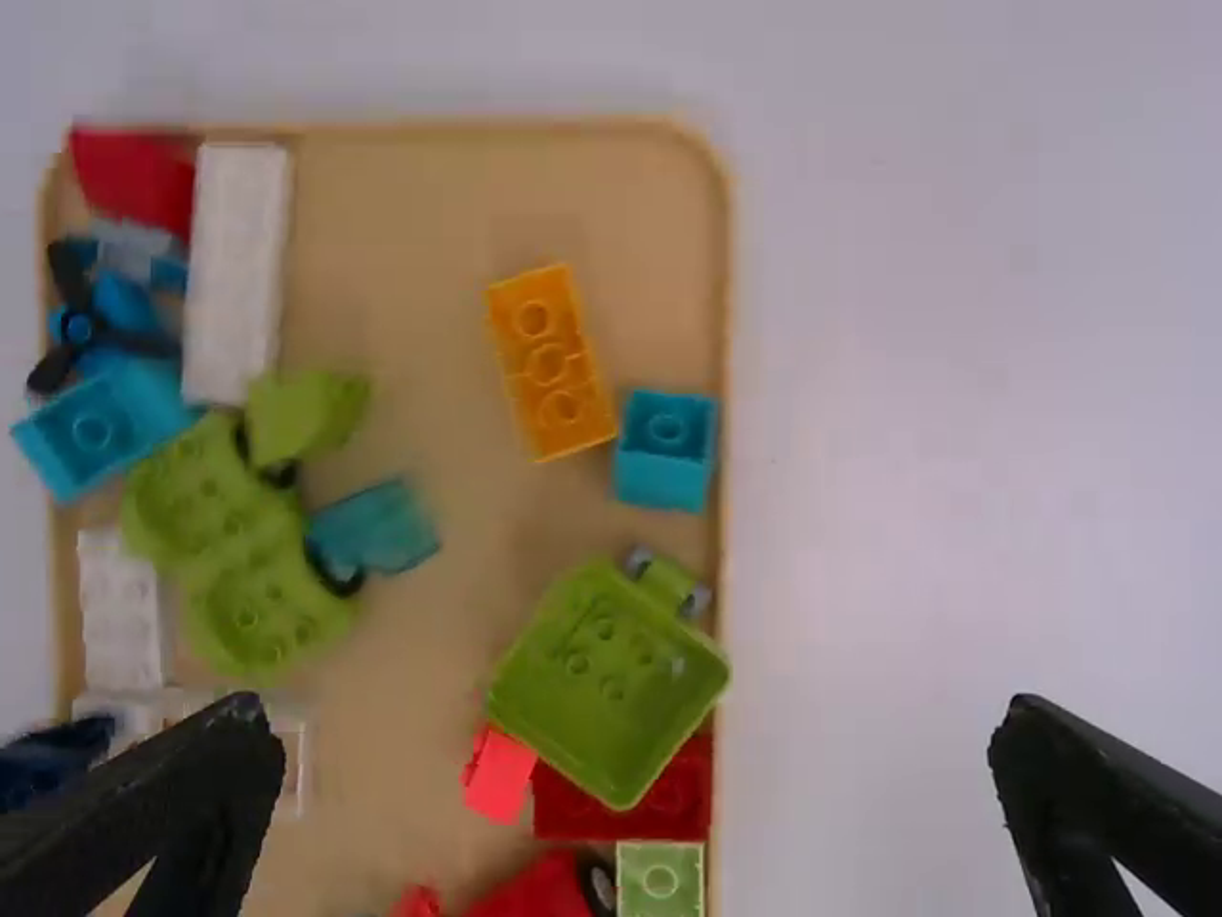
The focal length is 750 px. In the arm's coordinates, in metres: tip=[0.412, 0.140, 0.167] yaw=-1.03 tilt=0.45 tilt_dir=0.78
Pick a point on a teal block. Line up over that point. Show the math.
Teal block: pixel (665, 453)
Where the gripper would land: (686, 547)
Gap right in the image ≈ -0.007 m
Gap up in the image ≈ 0.036 m
Image right, in the arm's axes = (cos(yaw), sin(yaw)) = (cos(-1.03), sin(-1.03)) = (0.515, -0.857)
Image up, in the arm's axes = (-sin(yaw), cos(yaw)) = (0.857, 0.515)
Move = gap right · image right + gap up · image up = -0.007 · (0.515, -0.857) + 0.036 · (0.857, 0.515) = (0.027, 0.025) m
New position = tip + move = (0.412, 0.140) + (0.027, 0.025) = (0.439, 0.165) m
Distance to move = √(0.027² + 0.025²) = 0.037 m
Lined up before the move (within 0.02 m)? 0.037 ≥ 0.02, so no
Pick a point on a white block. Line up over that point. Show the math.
White block: pixel (231, 266)
Where the gripper would land: (686, 547)
Gap right in the image ≈ -0.168 m
Gap up in the image ≈ 0.107 m
Image right, in the arm's axes = (cos(yaw), sin(yaw)) = (cos(-1.03), sin(-1.03)) = (0.515, -0.857)
Image up, in the arm's axes = (-sin(yaw), cos(yaw)) = (0.857, 0.515)
Move = gap right · image right + gap up · image up = -0.168 · (0.515, -0.857) + 0.107 · (0.857, 0.515) = (0.005, 0.199) m
New position = tip + move = (0.412, 0.140) + (0.005, 0.199) = (0.417, 0.339) m
Distance to move = √(0.005² + 0.199²) = 0.199 m
Lined up before the move (within 0.02 m)? 0.199 ≥ 0.02, so no
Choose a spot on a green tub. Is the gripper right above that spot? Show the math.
Green tub: pixel (610, 684)
Where the gripper would land: (686, 547)
Gap right in the image ≈ -0.025 m
Gap up in the image ≈ -0.044 m
Image right, in the arm's axes = (cos(yaw), sin(yaw)) = (cos(-1.03), sin(-1.03)) = (0.515, -0.857)
Image up, in the arm's axes = (-sin(yaw), cos(yaw)) = (0.857, 0.515)
Move = gap right · image right + gap up · image up = -0.025 · (0.515, -0.857) + (-0.044) · (0.857, 0.515) = (-0.051, -0.001) m
New position = tip + move = (0.412, 0.140) + (-0.051, -0.001) = (0.361, 0.139) m
Distance to move = √((-0.051)² + (-0.001)²) = 0.051 m
Lined up (within 0.02 m)? 0.051 ≥ 0.02, so no
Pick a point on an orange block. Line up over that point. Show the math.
Orange block: pixel (552, 363)
Where the gripper would land: (686, 547)
Gap right in the image ≈ -0.047 m
Gap up in the image ≈ 0.068 m
Image right, in the arm's axes = (cos(yaw), sin(yaw)) = (cos(-1.03), sin(-1.03)) = (0.515, -0.857)
Image up, in the arm's axes = (-sin(yaw), cos(yaw)) = (0.857, 0.515)
Move = gap right · image right + gap up · image up = -0.047 · (0.515, -0.857) + 0.068 · (0.857, 0.515) = (0.034, 0.075) m
New position = tip + move = (0.412, 0.140) + (0.034, 0.075) = (0.446, 0.215) m
Distance to move = √(0.034² + 0.075²) = 0.082 m
Lined up before the move (within 0.02 m)? 0.082 ≥ 0.02, so no
